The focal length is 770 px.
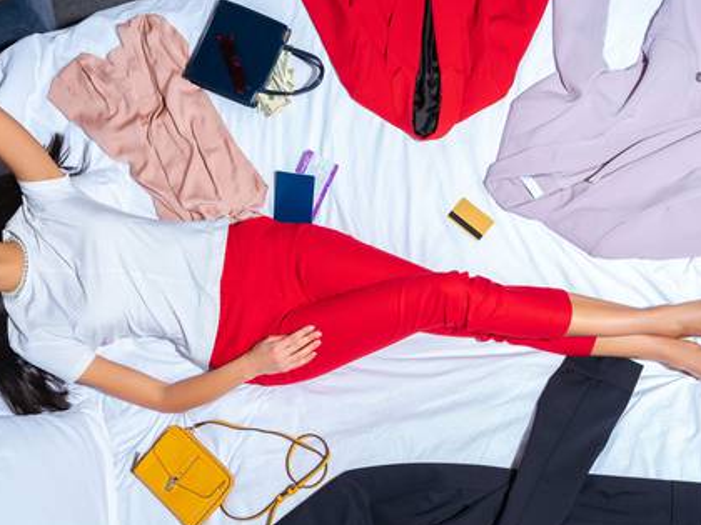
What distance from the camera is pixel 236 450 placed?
204 cm

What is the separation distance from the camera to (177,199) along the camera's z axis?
218 centimetres

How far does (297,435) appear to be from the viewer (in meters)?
2.03

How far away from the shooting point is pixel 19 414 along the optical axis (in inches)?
79.9

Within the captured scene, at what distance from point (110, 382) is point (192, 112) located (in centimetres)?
80

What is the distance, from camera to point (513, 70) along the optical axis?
216 cm

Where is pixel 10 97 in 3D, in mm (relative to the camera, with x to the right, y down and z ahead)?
(-970, -472, 2179)

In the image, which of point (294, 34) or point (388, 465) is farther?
point (294, 34)

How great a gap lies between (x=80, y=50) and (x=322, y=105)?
0.74 m

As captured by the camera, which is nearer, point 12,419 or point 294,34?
point 12,419

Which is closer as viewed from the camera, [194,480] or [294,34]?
[194,480]

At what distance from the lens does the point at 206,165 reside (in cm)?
217

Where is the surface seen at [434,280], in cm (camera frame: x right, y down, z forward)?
(20, 4, 187)

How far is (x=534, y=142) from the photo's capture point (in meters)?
2.07

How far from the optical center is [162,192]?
219 cm

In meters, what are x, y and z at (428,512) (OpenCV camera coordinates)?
(0.19, 0.61, 1.88)

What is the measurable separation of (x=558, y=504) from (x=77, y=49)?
1.82 m

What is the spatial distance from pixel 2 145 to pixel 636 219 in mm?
1586

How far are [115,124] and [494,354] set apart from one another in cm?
124

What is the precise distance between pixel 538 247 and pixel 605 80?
1.54ft

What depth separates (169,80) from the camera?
7.27 feet
